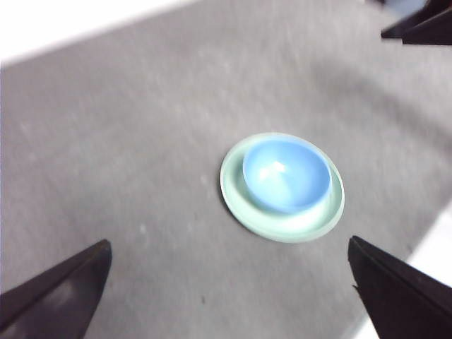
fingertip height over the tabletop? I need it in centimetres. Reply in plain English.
The drop is 32.8 centimeters.
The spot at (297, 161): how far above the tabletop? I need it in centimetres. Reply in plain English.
Its height is 3.0 centimeters.
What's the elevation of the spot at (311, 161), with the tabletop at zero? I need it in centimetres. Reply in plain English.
Its height is 4.2 centimeters.
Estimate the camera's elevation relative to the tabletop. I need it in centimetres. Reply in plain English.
The camera is at 44.4 centimeters.
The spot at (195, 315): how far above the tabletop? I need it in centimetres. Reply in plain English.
Its height is 0.0 centimeters.
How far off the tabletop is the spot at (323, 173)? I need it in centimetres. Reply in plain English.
Its height is 4.5 centimeters.
